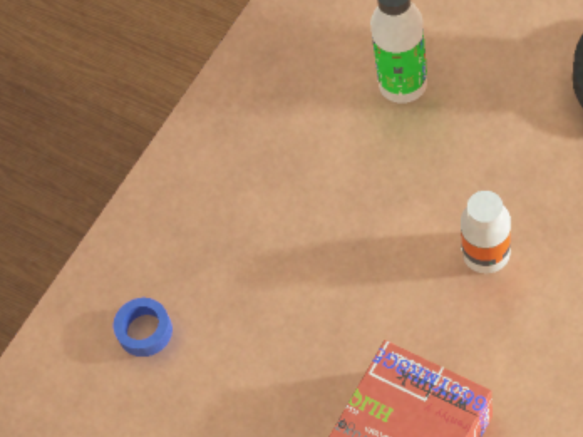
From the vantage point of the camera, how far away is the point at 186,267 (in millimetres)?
1366

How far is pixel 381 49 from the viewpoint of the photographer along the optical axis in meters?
1.349

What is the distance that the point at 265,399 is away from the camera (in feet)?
4.256

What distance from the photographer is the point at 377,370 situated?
1229 mm
